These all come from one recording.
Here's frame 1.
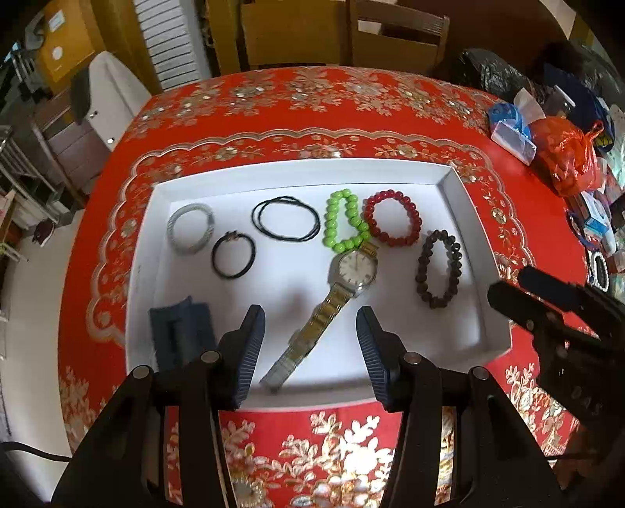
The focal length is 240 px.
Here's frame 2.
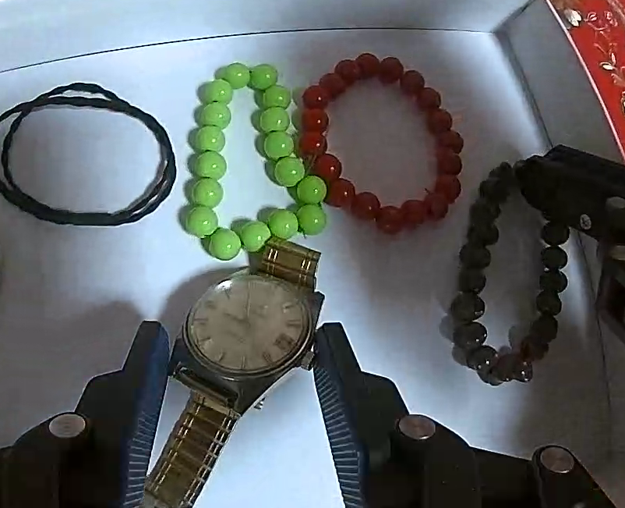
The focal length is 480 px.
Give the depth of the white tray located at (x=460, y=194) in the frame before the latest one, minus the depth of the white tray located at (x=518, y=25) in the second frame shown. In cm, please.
3.6 cm.

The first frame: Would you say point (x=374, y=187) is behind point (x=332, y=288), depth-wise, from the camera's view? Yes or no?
Yes.

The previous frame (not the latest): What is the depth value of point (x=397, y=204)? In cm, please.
About 24.3 cm.

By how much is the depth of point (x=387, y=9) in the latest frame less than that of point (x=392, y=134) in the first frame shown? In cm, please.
12.5 cm.

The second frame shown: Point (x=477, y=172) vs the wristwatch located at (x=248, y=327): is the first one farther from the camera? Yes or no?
Yes.

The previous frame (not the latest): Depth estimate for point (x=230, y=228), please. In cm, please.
About 22.8 cm.

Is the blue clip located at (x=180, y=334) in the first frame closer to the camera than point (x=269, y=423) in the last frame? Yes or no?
No.

